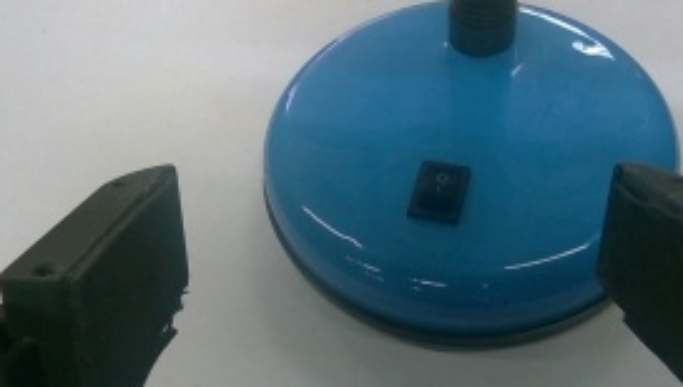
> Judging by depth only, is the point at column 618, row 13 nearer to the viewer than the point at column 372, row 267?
no
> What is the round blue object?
It looks like the base of a desk lamp.
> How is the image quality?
Slightly soft and grainy
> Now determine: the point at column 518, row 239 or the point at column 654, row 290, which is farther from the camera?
the point at column 518, row 239
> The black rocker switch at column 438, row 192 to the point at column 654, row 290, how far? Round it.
3 inches
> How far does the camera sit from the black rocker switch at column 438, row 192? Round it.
6 inches
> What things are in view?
Lamp base, rocker switch, dark post, gripper fingers
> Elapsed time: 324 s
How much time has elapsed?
324 s
